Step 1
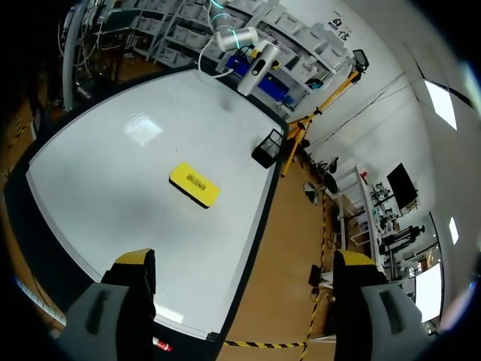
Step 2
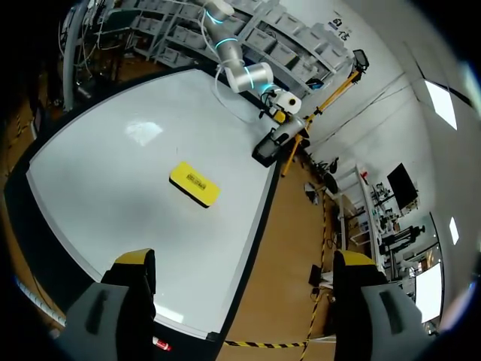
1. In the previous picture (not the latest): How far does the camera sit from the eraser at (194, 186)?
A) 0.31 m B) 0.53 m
A)
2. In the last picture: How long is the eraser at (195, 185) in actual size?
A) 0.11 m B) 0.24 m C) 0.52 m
A)
